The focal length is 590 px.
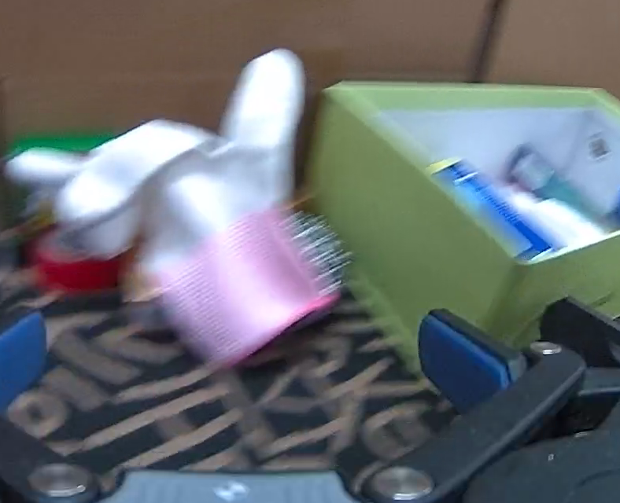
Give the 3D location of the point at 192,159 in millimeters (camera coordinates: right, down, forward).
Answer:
(-51, -40, 249)

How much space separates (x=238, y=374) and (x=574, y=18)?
0.410m

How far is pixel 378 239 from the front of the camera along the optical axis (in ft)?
1.034

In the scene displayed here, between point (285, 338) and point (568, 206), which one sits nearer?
point (285, 338)

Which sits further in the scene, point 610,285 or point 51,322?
point 610,285

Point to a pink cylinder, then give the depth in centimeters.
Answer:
(245,289), 25.6 centimeters

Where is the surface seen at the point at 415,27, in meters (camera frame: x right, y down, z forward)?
(0.074, -0.148, 0.371)

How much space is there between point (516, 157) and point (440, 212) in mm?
227

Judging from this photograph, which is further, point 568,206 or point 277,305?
point 568,206

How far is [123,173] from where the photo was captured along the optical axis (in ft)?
0.823

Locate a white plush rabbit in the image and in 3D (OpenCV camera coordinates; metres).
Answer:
(181, 163), at (-0.056, -0.038, 0.248)

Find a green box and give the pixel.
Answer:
(528, 242)

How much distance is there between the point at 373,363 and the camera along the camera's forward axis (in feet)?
0.952

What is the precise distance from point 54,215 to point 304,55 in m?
0.175

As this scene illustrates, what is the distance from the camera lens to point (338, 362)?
28.7cm

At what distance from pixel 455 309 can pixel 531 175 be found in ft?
0.752

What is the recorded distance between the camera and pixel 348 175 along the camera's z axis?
33.1 cm

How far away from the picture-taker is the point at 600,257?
0.273 metres

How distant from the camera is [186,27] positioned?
0.294 meters

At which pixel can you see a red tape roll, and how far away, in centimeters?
[75, 266], 27.5 centimeters

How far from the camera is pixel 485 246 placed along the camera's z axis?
245 millimetres
